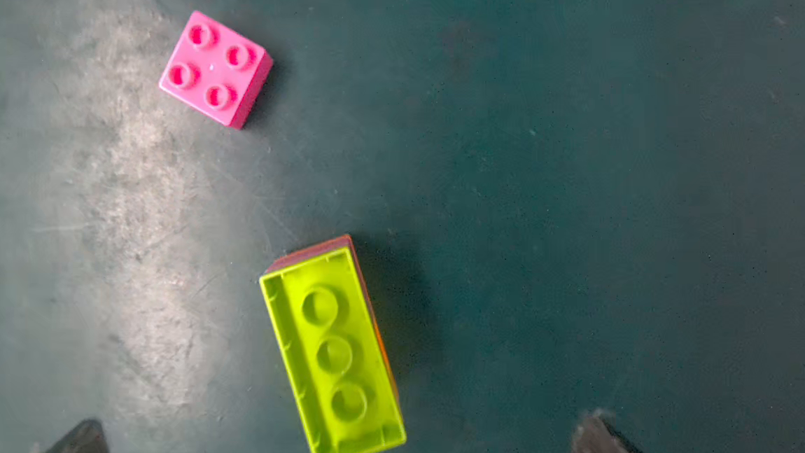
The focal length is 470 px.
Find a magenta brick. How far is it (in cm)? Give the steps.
Location: (218, 64)
Edges: (175, 48), (257, 93)
Apparent size = √((257 − 175)² + (93 − 48)²) = 94 px
True size ≈ 3.6 cm
Distance from the camera = focal length × true size ÷ apparent size = 470 × 3.6 ÷ 94 = 18.0 cm
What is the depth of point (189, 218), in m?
0.207
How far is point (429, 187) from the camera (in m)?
0.203
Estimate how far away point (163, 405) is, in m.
0.207
